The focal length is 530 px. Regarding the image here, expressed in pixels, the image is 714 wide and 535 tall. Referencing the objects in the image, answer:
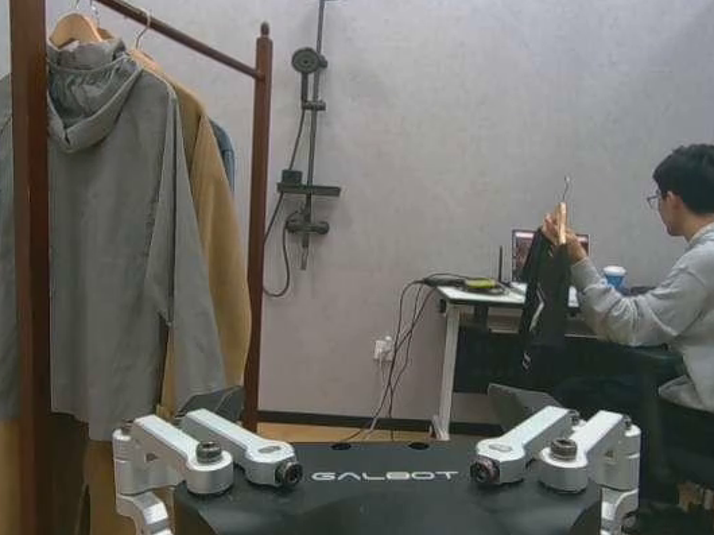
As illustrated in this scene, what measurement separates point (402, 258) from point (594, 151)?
0.989 m

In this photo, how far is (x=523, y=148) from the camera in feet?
7.887

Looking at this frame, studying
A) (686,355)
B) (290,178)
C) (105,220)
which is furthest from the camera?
(290,178)

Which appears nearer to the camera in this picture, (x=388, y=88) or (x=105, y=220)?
(x=105, y=220)

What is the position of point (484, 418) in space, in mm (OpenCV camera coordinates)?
(601, 715, 2515)

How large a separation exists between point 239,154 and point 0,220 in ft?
4.826

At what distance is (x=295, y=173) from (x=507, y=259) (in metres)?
1.034

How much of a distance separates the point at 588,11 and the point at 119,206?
229.2cm

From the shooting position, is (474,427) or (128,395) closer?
(128,395)

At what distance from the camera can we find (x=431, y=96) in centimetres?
236.2

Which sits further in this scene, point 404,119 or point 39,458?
point 404,119

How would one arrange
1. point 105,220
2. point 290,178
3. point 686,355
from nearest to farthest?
point 105,220
point 686,355
point 290,178

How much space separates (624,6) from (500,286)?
4.492 ft

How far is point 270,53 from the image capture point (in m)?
1.479

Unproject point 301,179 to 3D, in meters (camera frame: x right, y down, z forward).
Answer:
(-0.243, -0.378, 2.295)

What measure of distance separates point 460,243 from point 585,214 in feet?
1.924

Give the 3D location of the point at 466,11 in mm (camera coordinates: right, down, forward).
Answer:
(477, -1115, 2328)

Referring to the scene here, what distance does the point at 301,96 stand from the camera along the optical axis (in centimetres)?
226.0

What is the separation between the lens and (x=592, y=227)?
245.6cm

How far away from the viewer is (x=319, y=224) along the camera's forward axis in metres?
2.375

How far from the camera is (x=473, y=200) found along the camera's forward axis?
2421 mm

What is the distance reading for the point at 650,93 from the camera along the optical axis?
239.7cm

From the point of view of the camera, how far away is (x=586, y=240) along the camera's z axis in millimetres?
2311
